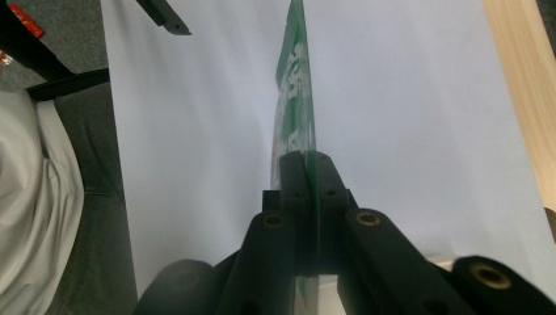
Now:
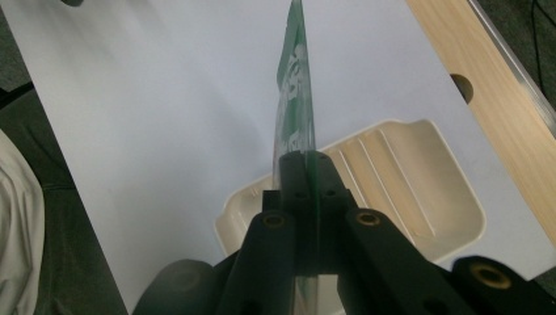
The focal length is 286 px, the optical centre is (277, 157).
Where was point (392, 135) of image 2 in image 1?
hidden
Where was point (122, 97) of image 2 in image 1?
[199, 140]
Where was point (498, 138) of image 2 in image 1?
out of view
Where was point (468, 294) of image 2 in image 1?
on the gripper
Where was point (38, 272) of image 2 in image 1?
[59, 278]
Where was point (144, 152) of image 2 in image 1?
[207, 205]
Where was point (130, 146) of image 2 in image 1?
[194, 194]
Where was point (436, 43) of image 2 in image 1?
[536, 170]
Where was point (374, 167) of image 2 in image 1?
hidden
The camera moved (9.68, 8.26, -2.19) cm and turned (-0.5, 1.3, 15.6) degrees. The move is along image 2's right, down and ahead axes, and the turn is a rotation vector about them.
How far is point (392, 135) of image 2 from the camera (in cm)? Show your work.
In image 1: hidden, so can't triangulate
Depth by eye ≈ 32.6 cm
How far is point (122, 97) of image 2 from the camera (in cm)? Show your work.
In image 1: (199, 140)
Lens distortion: small
Corrected for the turn = (199, 140) rotated by (0.5, -1.3, -15.6) degrees = (190, 160)
Disparity in x = 190 - 122 = 68 px
Pixels from centre = 190 - 277 = -87 px
Depth = (focal length × move right - pixels from centre × move ahead) / disparity = (286 × 9.68 - (-87) × (-2.19)) / 68 = (2768.48 - 190.53) / 68 = 2577.95 / 68 = 37.9 cm
